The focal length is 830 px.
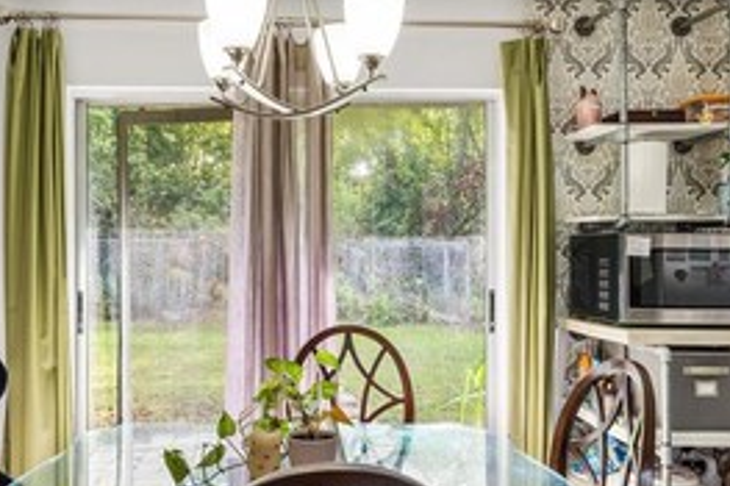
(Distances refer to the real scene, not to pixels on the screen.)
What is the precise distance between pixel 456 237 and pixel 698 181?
1040 millimetres

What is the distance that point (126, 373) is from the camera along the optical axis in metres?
3.58

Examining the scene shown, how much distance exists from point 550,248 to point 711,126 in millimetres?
756

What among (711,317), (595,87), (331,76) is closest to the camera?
(331,76)

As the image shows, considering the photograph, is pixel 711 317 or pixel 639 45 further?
pixel 639 45

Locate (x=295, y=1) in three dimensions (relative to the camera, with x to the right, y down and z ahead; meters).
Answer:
(-0.30, -0.99, 3.48)

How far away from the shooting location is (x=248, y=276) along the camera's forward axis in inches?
136

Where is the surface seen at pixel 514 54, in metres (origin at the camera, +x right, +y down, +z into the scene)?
(0.61, -0.78, 3.60)

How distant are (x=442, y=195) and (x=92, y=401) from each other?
1796mm

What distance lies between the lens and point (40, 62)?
336cm

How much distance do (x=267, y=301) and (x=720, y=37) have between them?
2237mm

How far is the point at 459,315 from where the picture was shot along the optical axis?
372cm

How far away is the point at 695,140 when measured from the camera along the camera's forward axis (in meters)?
3.66

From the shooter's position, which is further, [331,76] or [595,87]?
[595,87]

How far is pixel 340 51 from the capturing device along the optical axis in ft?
6.86

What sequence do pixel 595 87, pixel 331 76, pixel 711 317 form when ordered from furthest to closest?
1. pixel 595 87
2. pixel 711 317
3. pixel 331 76

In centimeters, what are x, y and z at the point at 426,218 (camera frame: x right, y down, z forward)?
(25, -10, 371)

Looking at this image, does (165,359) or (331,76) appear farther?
(165,359)

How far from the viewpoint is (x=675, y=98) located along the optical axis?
12.2ft

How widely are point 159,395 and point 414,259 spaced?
128 cm

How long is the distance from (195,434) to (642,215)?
76.1 inches

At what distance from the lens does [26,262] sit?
10.9ft

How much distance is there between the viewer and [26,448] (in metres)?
3.26
